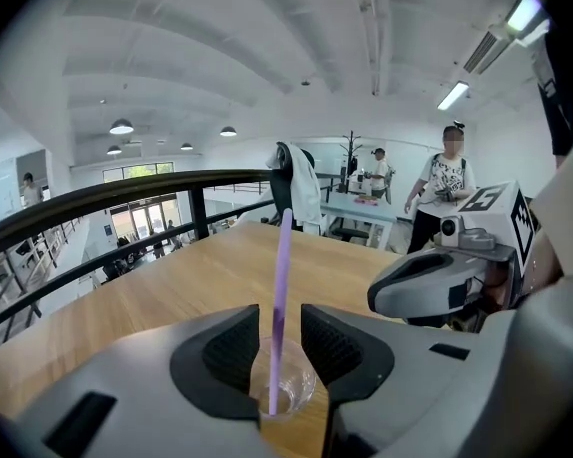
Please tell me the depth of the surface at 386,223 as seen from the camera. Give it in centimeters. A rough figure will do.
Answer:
about 109 cm
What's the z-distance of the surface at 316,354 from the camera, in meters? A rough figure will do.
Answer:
about 0.07 m
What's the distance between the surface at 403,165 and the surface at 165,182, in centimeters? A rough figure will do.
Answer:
about 581 cm
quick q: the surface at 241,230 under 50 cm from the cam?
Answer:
nope
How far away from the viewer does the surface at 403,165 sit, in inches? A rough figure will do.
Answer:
about 157 in
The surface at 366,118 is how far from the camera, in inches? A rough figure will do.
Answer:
about 152 in
